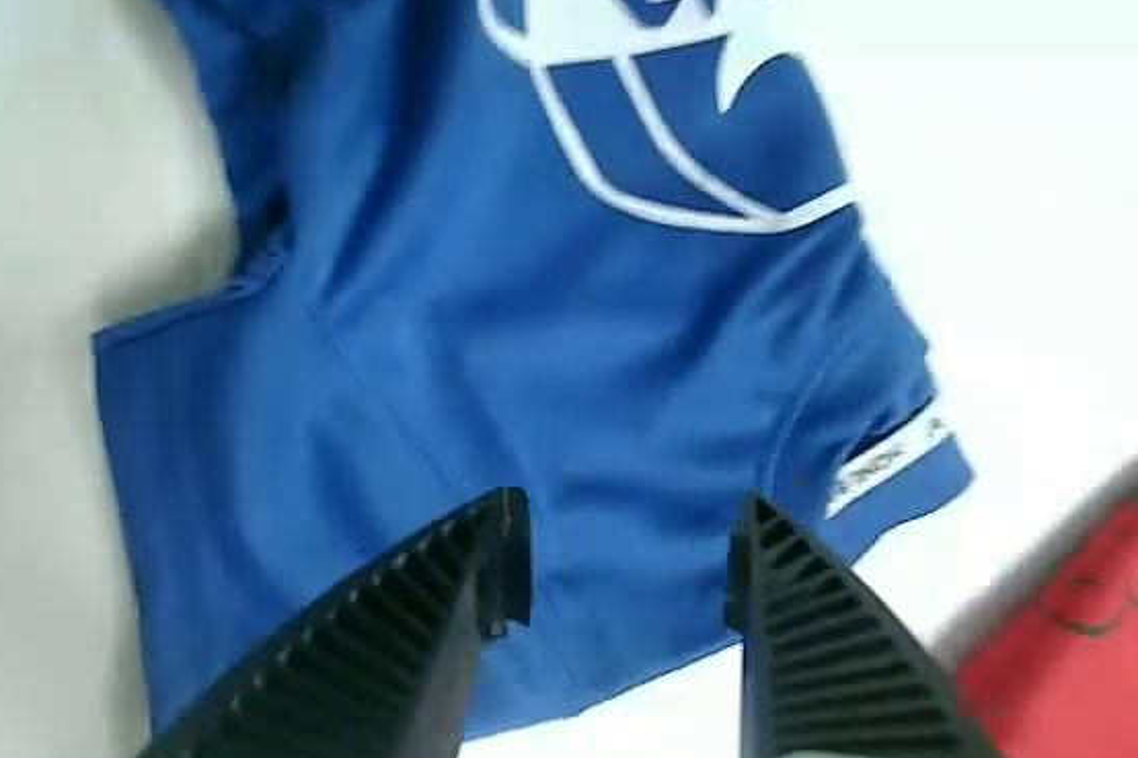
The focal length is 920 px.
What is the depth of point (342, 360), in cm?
21.5
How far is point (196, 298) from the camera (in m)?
0.210
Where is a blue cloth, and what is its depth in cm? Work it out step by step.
Pixel: (555, 259)
Endpoints: (142, 317), (900, 307)
Size in the image = sqrt((900 - 142)**2 + (317 - 307)**2) = 758 px
Actual size ~ 18.4 cm
Depth = focal length * actual size / size in the image = 920 * 18.4 / 758 = 22.3 cm
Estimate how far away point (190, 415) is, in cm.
20.6
